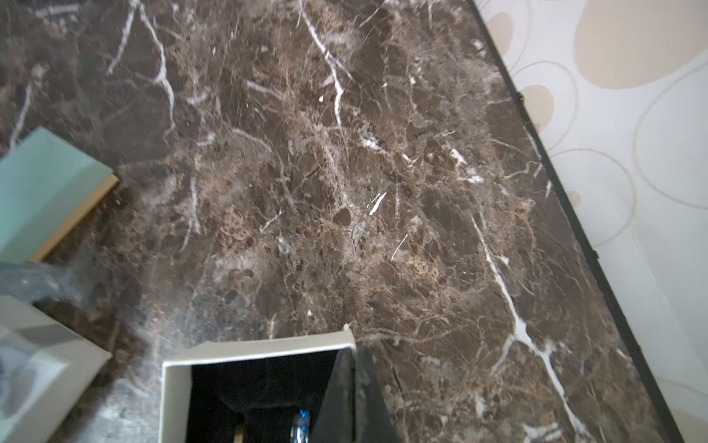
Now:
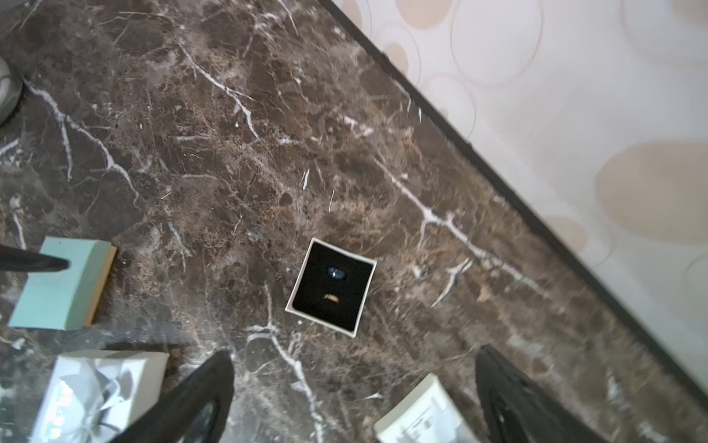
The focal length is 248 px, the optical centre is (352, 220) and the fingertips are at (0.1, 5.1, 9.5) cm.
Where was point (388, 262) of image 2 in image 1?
[445, 372]
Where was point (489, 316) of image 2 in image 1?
out of view
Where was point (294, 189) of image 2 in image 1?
[358, 210]
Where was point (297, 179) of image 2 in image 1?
[366, 198]
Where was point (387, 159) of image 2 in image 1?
[488, 227]
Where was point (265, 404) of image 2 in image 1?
out of view
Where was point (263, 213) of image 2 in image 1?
[308, 221]
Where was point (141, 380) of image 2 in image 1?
[46, 391]
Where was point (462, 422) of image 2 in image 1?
out of view
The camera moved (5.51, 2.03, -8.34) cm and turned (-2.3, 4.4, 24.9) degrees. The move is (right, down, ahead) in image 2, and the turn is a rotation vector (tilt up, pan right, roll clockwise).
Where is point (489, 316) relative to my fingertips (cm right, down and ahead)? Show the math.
Same point in image 1: out of view, so can't triangulate
Depth by eye: about 27.9 cm
Right of the camera: about 15.4 cm
Down from the camera: about 10.1 cm
Offset = (right, down, depth) - fingertips = (15.4, 10.1, 27.9) - (0.1, 5.1, 9.5) = (15.3, 5.0, 18.4) cm
Would closing now pinch that exact spot? no
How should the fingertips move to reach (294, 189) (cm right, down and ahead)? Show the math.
Same point in image 1: (358, 210)
Lens distortion: small
With the camera's turn undone = (358, 210) rotated by (2.3, -4.4, -24.9) degrees = (333, 203)
Disparity in x = 333 - 294 = 39 px
Pixels from centre = 333 - 352 = -19 px
Depth = (focal length * move right - pixels from centre * move ahead) / disparity = (248 * 5.51 - (-19) * (-8.34)) / 39 = (1366.48 - 158.46) / 39 = 1208.02 / 39 = 31.0 cm
Right of the camera: about -7.2 cm
Down from the camera: about -3.5 cm
Offset = (right, down, depth) - fingertips = (-7.2, -3.5, 31.0) - (0.1, 5.1, 9.5) = (-7.3, -8.6, 21.5) cm
Would closing now pinch that exact spot? no
